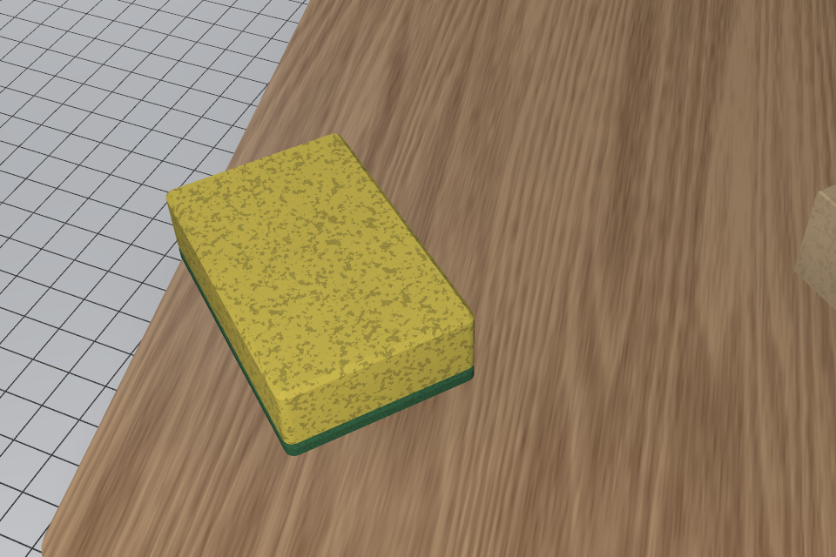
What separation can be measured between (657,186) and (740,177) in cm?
3.6

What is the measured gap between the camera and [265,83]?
0.547m

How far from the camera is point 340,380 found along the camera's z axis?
1.253ft

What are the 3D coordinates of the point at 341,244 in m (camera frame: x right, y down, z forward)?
(-0.028, -0.012, 0.420)

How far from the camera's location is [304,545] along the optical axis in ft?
1.232

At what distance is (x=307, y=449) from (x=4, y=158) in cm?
21.8

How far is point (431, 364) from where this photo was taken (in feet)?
1.313

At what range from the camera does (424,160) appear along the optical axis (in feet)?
1.649

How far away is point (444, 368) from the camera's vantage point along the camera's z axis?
15.97 inches

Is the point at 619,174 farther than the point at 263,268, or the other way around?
the point at 619,174

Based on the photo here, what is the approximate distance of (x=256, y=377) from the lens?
397 millimetres

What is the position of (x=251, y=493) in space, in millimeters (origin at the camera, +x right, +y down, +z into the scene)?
(-56, 73, 389)

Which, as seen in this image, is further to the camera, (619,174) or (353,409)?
(619,174)

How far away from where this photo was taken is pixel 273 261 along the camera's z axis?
1.361 ft

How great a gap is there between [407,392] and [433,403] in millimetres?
14

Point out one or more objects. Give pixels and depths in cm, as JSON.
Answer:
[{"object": "sponge", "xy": [321, 291], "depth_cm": 40.4}]

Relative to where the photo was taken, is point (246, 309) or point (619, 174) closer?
point (246, 309)

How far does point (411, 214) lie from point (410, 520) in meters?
0.145
